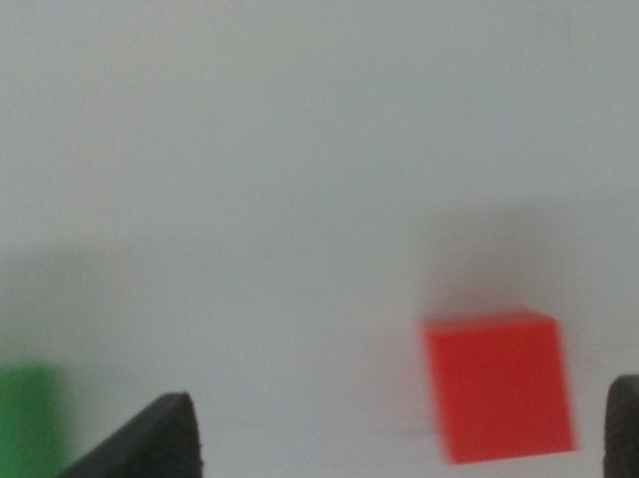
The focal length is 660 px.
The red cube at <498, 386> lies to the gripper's right.
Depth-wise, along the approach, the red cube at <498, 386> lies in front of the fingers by ten centimetres.
